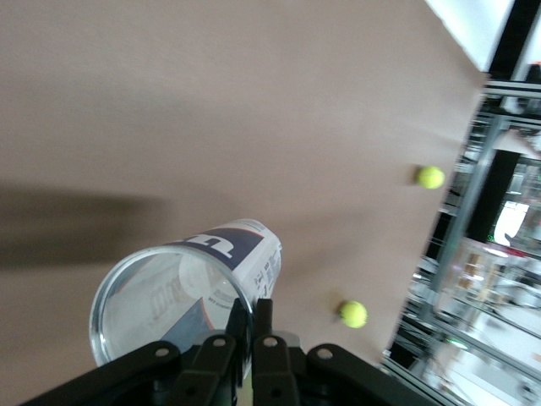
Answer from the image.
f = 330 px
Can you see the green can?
no

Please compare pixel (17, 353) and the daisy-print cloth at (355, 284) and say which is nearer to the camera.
This photo doesn't show any daisy-print cloth.

Who's farther from the camera here, the can at (187, 288) or pixel (142, 96)?
pixel (142, 96)

